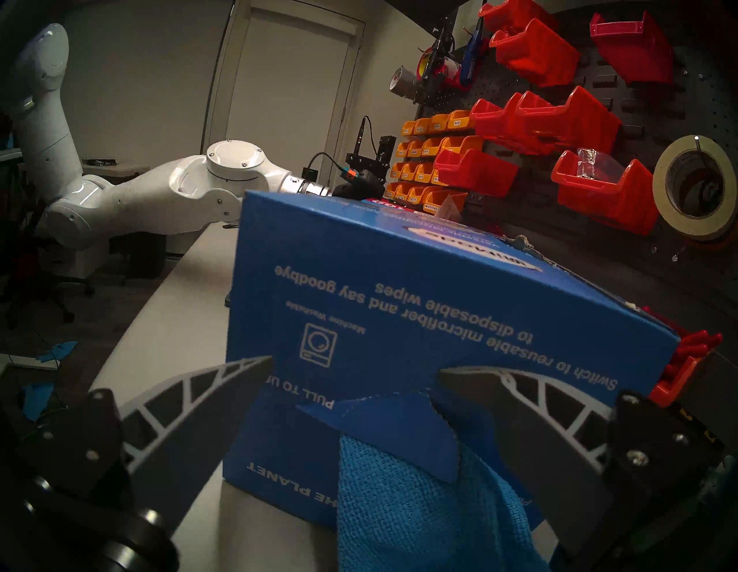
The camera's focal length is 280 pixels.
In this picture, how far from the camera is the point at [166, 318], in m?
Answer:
0.31 m.
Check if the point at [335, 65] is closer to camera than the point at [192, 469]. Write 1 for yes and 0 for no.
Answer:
0
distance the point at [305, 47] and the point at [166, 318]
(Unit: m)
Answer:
2.64 m.
